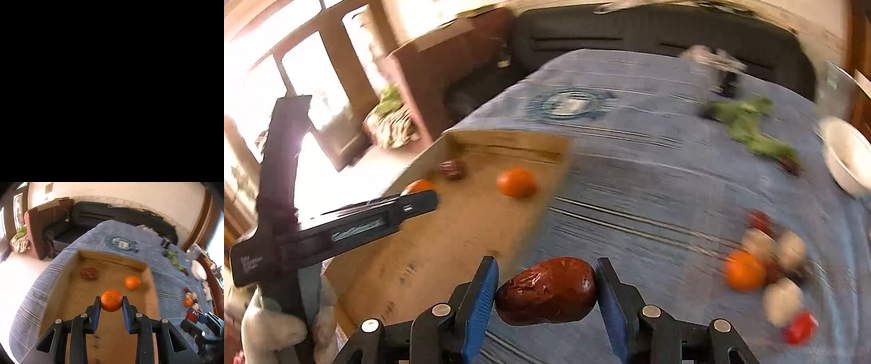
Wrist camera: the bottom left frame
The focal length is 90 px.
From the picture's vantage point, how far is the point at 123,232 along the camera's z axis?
44.0 centimetres

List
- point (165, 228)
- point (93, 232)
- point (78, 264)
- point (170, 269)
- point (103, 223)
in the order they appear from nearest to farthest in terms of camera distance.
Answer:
point (78, 264) → point (170, 269) → point (93, 232) → point (103, 223) → point (165, 228)

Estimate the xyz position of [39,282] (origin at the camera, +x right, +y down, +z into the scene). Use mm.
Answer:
(-184, 16, 163)

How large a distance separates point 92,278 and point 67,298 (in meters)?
0.074

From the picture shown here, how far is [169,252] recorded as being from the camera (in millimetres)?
400

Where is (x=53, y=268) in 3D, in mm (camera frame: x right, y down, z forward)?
(-158, -21, 198)

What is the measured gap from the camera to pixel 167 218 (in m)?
0.990

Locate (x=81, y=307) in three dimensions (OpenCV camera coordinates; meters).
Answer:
(-0.060, 0.062, 0.158)

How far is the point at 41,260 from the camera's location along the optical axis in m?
1.127

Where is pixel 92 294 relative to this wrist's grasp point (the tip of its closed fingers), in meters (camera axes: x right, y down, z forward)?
(-0.041, 0.005, 0.051)

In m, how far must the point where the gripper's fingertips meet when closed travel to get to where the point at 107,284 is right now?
0.076

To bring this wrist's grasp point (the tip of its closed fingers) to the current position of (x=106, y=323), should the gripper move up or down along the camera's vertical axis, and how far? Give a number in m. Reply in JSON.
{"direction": "down", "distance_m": 0.055}

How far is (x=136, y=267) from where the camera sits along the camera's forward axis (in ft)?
0.793

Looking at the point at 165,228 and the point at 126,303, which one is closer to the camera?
the point at 126,303

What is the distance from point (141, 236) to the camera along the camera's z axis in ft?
1.535

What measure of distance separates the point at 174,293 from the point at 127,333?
0.702 feet

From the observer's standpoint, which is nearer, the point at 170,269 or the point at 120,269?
the point at 120,269

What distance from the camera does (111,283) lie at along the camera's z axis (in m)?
0.209

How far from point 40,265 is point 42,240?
415 mm

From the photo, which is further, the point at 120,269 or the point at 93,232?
the point at 93,232

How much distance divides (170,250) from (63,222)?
1.462 m

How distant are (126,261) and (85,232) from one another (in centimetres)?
113.1

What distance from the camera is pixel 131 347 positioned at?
0.123 metres

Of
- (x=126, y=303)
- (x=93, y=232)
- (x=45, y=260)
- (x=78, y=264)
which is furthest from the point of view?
(x=45, y=260)

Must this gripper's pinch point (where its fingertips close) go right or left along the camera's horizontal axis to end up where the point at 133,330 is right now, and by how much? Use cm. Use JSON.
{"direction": "right", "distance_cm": 1.9}

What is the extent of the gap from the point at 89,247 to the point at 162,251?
1.252 feet

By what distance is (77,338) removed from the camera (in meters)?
0.050
